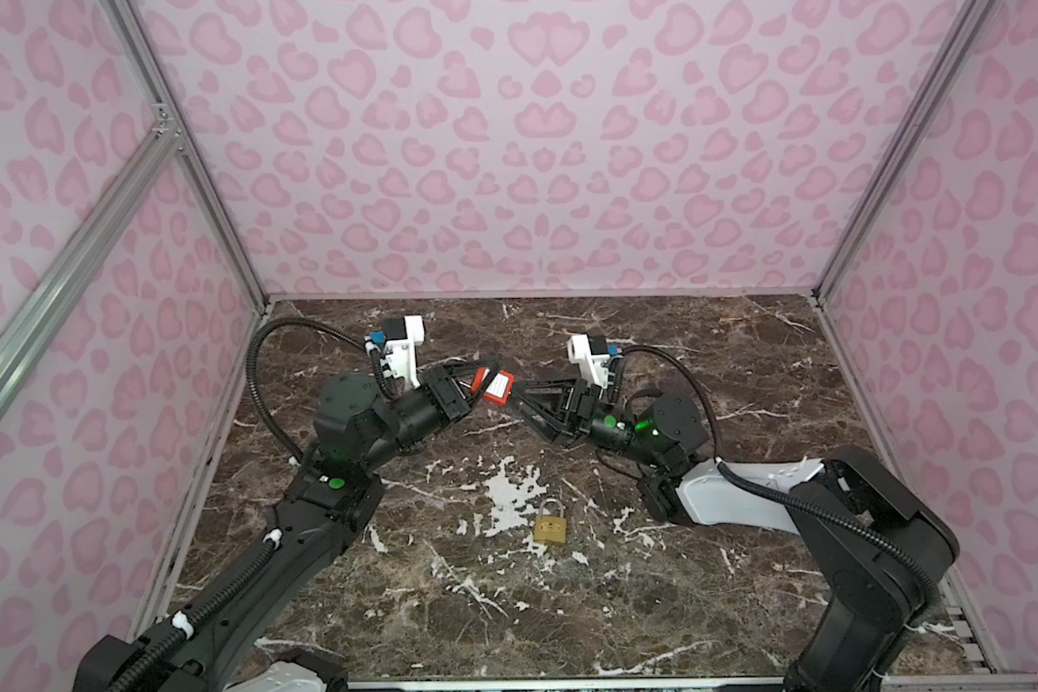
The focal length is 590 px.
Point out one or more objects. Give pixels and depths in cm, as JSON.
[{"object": "brass padlock", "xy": [555, 530], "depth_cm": 89.6}]
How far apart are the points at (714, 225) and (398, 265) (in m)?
0.628
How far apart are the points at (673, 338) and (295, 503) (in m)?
0.804
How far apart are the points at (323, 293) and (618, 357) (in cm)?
74.2
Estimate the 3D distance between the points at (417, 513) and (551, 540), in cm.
21.3
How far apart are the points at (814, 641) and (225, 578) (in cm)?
57.7
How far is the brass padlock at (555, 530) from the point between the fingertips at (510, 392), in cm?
27.4
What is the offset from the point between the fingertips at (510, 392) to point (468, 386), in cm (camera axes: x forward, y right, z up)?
-3.5, -5.0, 1.0
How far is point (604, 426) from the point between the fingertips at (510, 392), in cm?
12.3
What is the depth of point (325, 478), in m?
0.607
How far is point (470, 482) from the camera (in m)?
0.961
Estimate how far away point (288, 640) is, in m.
0.816
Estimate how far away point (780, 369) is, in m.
1.110
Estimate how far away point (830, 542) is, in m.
0.488
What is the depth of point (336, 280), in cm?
124.2
